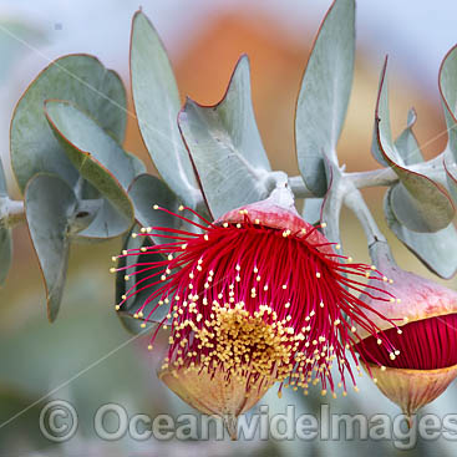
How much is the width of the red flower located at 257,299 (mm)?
Approx. 67 millimetres.
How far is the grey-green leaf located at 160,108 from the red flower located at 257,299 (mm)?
Approx. 69 millimetres.
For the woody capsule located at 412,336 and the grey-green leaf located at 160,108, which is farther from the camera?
The grey-green leaf.
